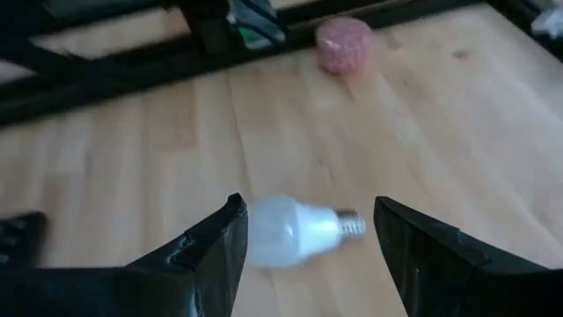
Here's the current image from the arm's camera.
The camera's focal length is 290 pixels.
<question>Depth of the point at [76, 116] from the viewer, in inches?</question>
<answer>14.0 in</answer>
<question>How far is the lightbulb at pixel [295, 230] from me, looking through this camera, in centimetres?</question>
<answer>19.9 cm</answer>
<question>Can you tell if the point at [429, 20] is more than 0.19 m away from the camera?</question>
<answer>yep</answer>
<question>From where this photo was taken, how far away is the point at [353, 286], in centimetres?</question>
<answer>21.4 cm</answer>
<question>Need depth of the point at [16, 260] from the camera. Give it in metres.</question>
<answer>0.238 m</answer>
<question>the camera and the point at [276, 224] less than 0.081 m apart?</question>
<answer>nope</answer>
